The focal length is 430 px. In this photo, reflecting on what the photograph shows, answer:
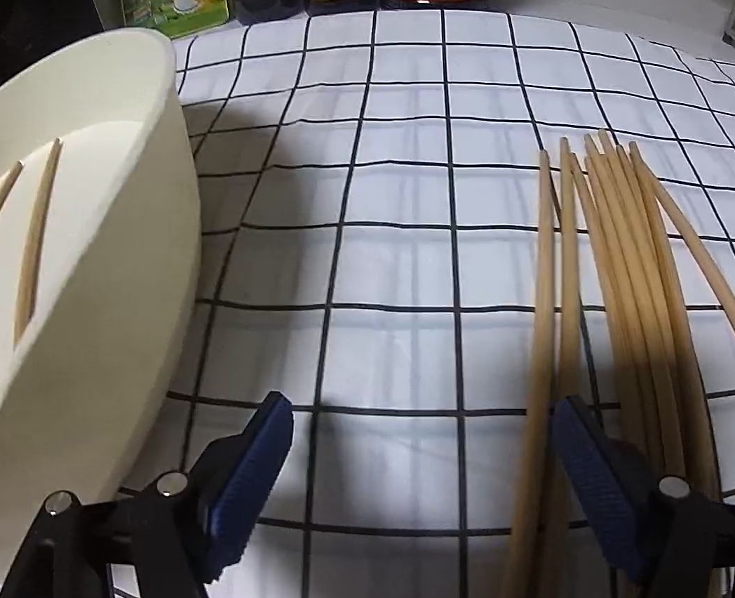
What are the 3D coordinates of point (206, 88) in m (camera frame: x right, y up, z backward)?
(-0.118, 0.145, -0.263)

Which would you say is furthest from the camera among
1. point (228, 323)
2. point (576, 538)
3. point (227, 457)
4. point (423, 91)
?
point (423, 91)

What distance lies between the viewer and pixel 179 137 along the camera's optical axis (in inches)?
5.12

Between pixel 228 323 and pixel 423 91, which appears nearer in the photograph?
pixel 228 323

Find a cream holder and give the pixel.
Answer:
[40,266]

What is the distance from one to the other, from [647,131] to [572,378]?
0.562 ft

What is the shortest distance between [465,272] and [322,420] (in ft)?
0.253

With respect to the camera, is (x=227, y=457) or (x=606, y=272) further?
(x=606, y=272)

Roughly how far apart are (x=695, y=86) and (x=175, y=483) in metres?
0.359

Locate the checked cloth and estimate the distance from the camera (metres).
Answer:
(398, 210), 0.183 metres

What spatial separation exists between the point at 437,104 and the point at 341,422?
179 millimetres

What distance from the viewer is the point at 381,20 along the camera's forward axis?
253mm

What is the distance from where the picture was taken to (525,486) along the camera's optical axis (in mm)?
118

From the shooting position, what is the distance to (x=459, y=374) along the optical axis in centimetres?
14.1

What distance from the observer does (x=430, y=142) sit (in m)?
0.205

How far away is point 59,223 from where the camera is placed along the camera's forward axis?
17.9 centimetres

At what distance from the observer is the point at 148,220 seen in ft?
0.352

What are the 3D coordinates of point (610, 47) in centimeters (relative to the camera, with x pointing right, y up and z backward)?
(16.6, 18.0, -23.0)

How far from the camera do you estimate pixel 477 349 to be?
0.478 feet
